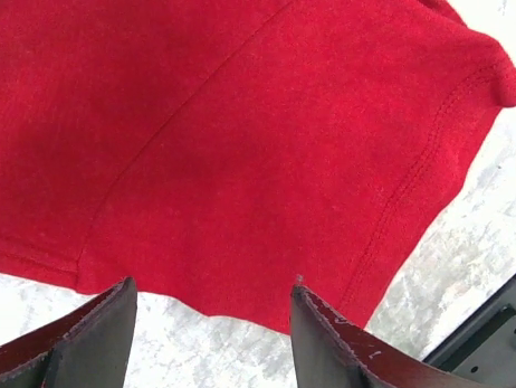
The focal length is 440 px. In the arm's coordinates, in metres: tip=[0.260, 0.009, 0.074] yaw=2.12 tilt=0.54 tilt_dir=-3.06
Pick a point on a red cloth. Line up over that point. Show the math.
Red cloth: pixel (215, 135)
Spot straight below the gripper: (181, 225)
Error right in the picture ≈ 0.017 m
Error up in the picture ≈ 0.043 m
Picture right, in the arm's axes = (cos(yaw), sin(yaw)) = (cos(2.12), sin(2.12)) = (-0.522, 0.853)
Picture up, in the arm's axes = (-sin(yaw), cos(yaw)) = (-0.853, -0.522)
Move = error right · picture right + error up · picture up = 0.017 · (-0.522, 0.853) + 0.043 · (-0.853, -0.522) = (-0.046, -0.008) m
New position = tip + move = (0.260, 0.009) + (-0.046, -0.008) = (0.214, 0.001) m
Distance to move = √((-0.046)² + (-0.008)²) = 0.047 m
Already lined up (within 0.02 m)? 0.047 ≥ 0.02, so no
